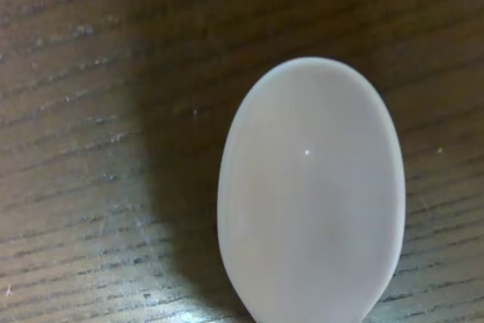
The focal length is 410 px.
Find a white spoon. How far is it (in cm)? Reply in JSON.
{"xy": [311, 187], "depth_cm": 7.5}
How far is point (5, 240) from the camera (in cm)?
8.4
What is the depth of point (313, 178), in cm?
7.5
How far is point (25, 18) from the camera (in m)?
0.07
